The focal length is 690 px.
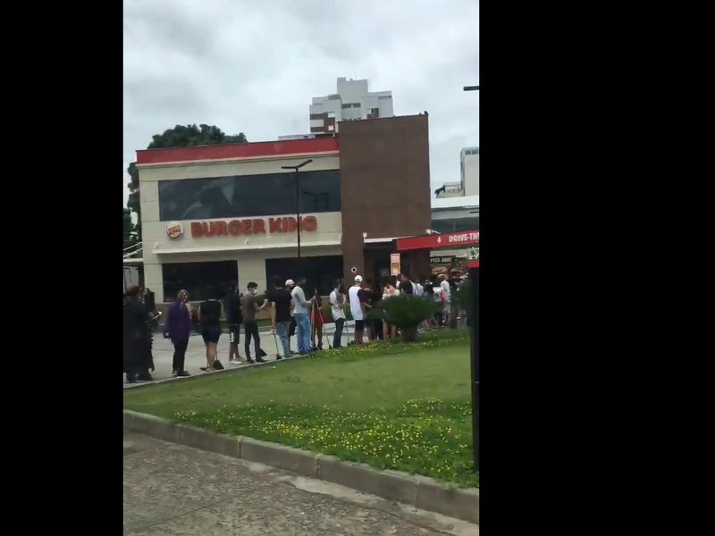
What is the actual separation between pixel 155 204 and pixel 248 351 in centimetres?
1349

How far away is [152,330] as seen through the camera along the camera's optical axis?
931 centimetres

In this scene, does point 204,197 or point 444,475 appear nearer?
point 444,475

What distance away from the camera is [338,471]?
472 cm

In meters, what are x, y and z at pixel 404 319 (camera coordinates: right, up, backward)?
(0.80, -0.88, -11.93)

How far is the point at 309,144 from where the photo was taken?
22.4 meters

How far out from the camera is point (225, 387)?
331 inches

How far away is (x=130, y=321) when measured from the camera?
8352 mm

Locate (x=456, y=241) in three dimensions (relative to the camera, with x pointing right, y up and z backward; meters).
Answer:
(2.51, 0.67, -17.80)

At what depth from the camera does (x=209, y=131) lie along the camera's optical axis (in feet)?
119

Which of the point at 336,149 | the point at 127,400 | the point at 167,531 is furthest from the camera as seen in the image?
the point at 336,149

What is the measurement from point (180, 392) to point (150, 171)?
15984 mm

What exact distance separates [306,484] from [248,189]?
18.7 metres

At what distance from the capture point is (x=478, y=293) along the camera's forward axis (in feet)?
11.6

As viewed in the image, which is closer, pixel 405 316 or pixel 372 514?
pixel 372 514

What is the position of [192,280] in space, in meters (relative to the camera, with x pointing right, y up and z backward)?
(-5.52, -0.41, -22.70)

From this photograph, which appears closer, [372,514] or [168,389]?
[372,514]

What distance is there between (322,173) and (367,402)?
15.9m

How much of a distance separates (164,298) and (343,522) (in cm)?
1954

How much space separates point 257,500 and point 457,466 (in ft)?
4.24

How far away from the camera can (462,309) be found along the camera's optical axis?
13.1 m

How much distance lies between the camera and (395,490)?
14.3 feet

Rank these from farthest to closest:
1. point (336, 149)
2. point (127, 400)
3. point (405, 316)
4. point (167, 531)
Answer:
point (336, 149) → point (405, 316) → point (127, 400) → point (167, 531)
